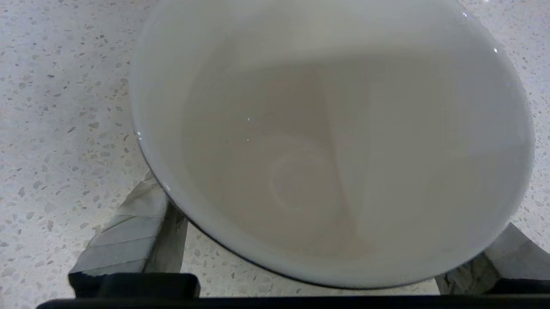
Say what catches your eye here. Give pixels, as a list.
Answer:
- mug (326,150)

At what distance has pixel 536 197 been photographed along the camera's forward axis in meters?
0.169
